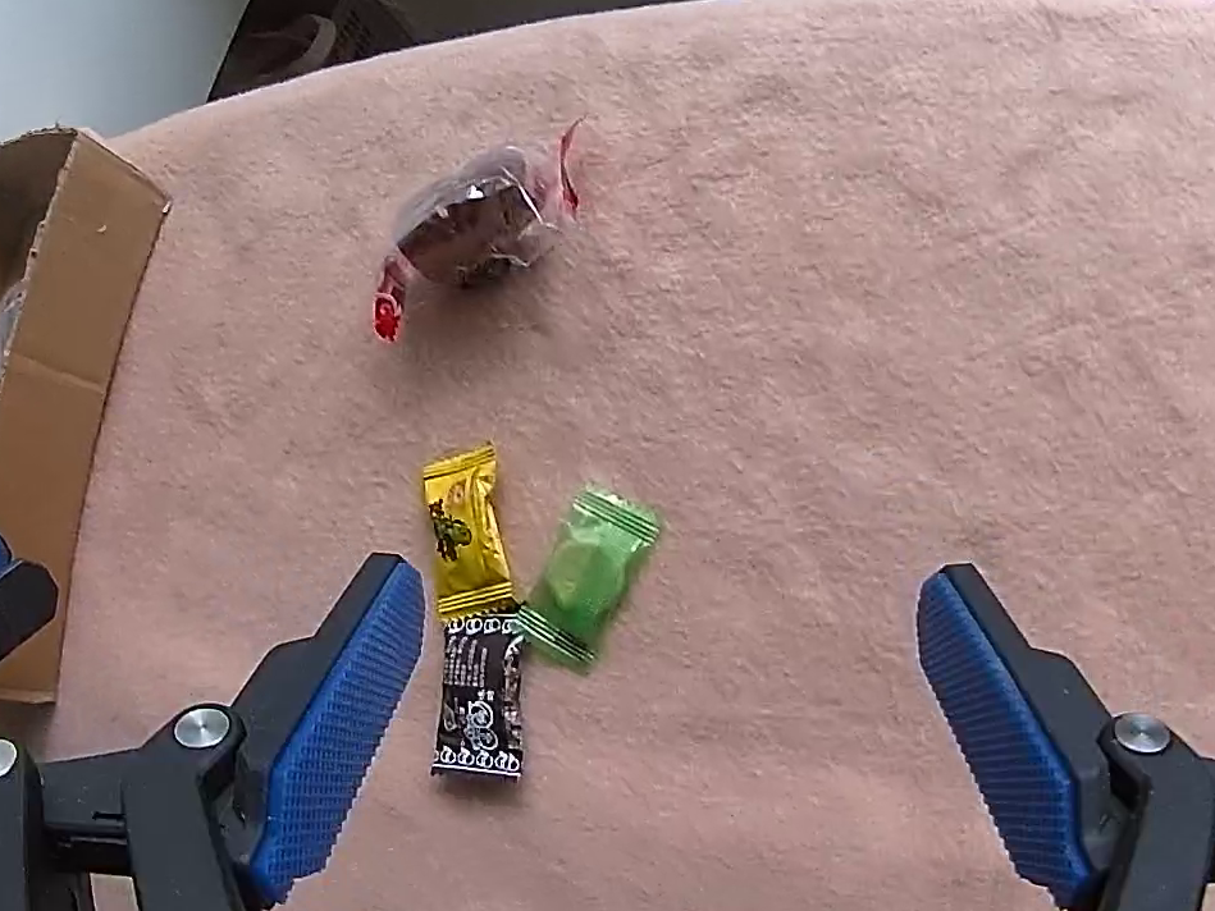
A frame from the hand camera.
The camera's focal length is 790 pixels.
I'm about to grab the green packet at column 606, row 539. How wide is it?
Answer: That'd be about 0.9 inches.
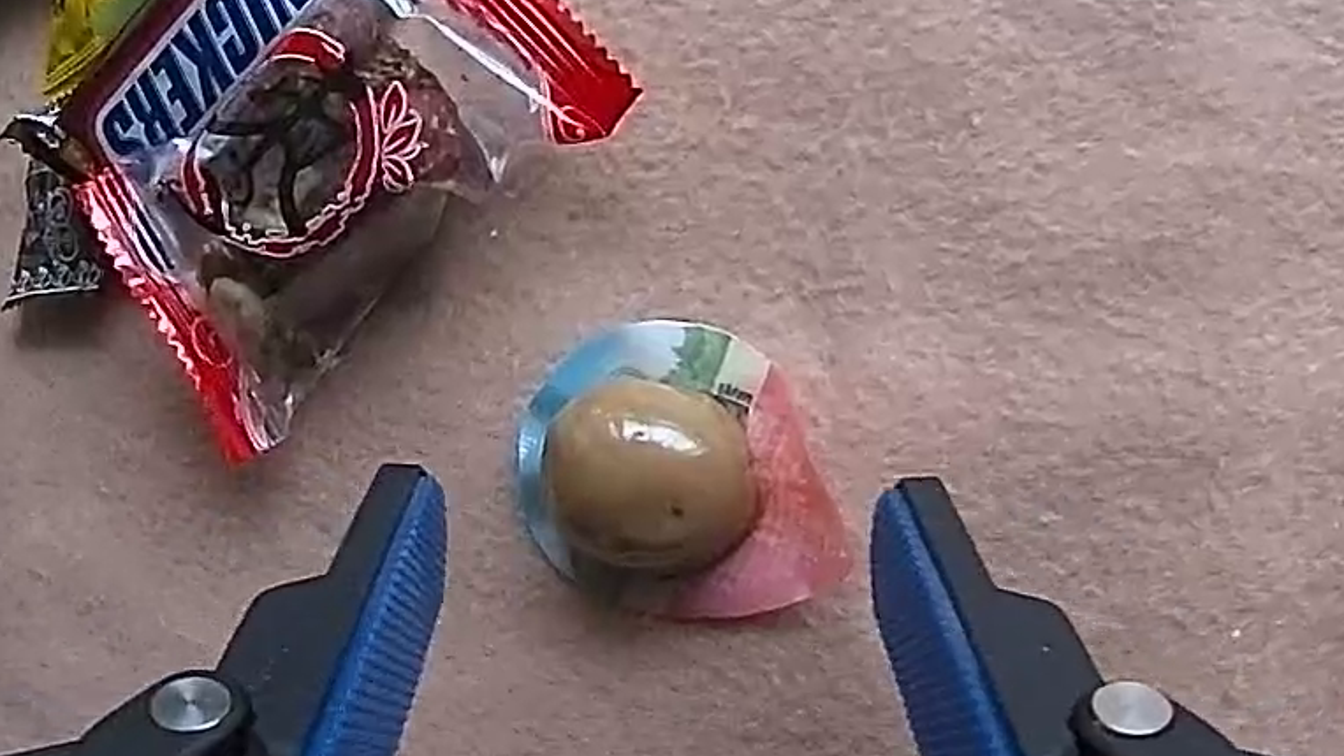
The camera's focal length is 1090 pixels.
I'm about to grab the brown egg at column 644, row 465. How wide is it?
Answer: That'd be about 1.1 inches.
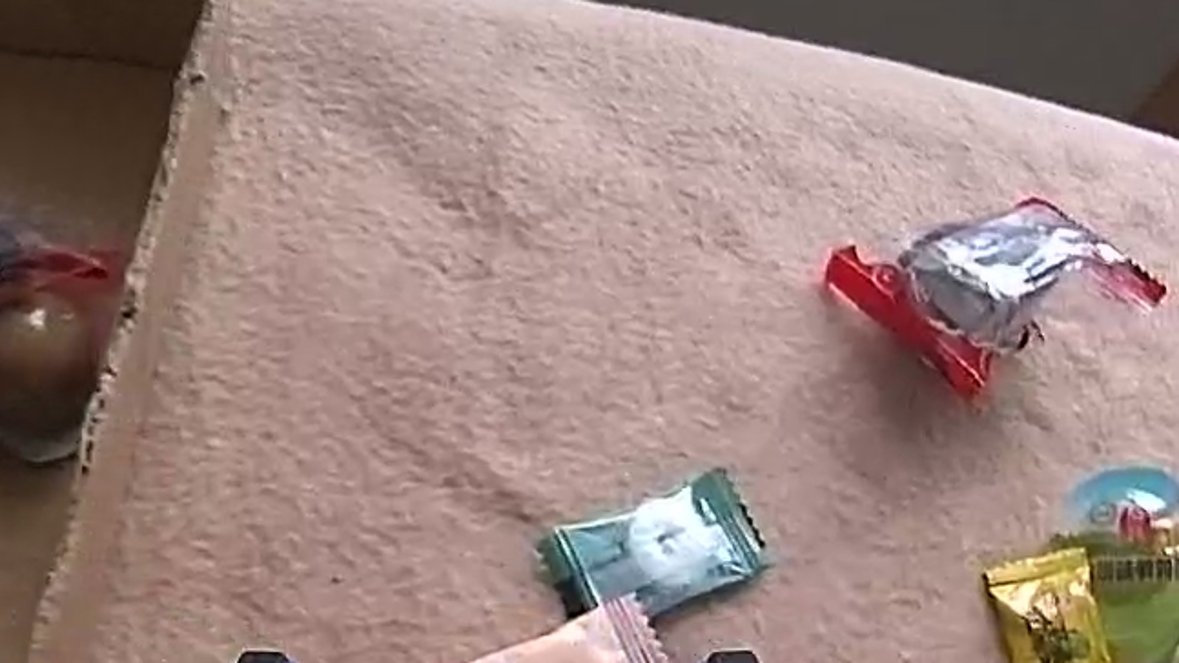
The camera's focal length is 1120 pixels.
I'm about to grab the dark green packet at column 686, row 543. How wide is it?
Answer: That'd be about 0.9 inches.
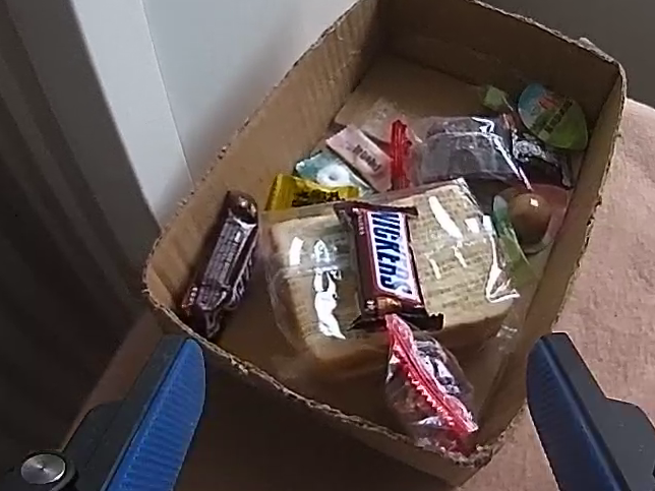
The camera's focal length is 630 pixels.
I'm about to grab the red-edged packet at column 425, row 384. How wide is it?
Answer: That'd be about 1.2 inches.
